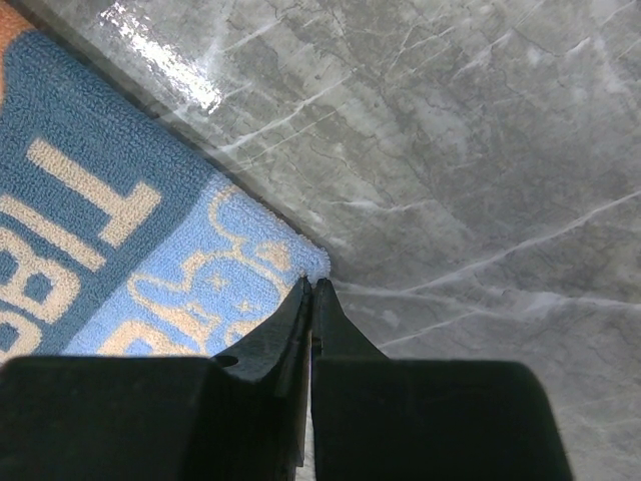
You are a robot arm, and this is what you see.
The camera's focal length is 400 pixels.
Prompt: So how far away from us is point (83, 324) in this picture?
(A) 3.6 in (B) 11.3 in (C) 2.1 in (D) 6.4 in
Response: D

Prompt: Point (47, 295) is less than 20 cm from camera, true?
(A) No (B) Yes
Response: B

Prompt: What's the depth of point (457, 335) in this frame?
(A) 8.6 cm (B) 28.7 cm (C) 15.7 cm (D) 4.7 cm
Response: C

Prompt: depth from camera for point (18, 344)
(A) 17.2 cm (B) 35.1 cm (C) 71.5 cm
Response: A

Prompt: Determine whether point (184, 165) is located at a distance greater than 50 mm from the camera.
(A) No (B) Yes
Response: B

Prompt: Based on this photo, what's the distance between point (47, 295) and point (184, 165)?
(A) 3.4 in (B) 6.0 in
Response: A

